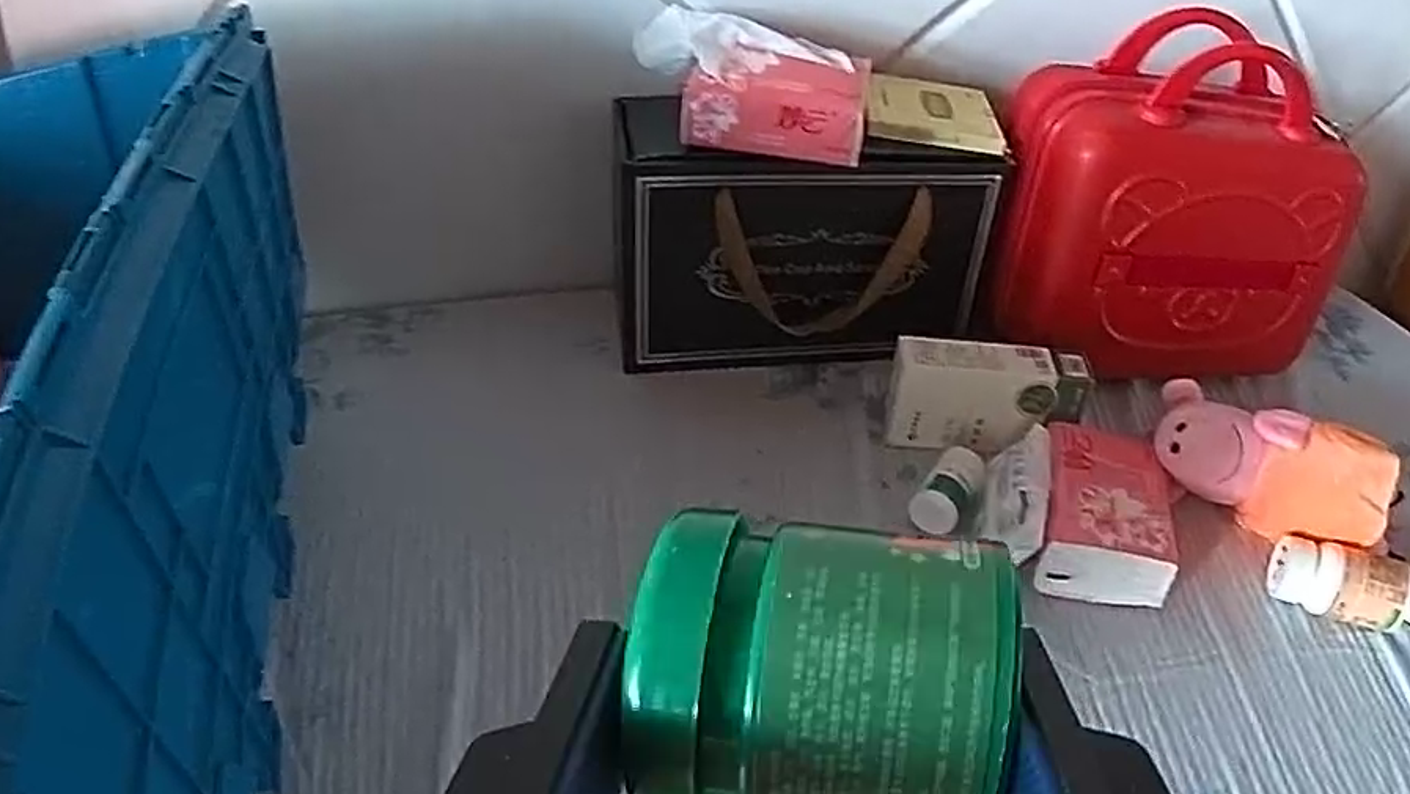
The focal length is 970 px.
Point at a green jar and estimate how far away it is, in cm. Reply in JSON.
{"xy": [832, 676], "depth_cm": 9.9}
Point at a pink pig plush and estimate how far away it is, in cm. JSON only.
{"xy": [1272, 459], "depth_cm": 61.2}
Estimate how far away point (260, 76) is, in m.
0.476
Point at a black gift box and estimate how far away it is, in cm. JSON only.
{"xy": [800, 269], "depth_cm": 68.7}
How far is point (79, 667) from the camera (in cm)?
21.6
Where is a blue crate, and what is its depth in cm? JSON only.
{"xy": [123, 472], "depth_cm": 26.8}
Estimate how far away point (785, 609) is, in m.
0.102
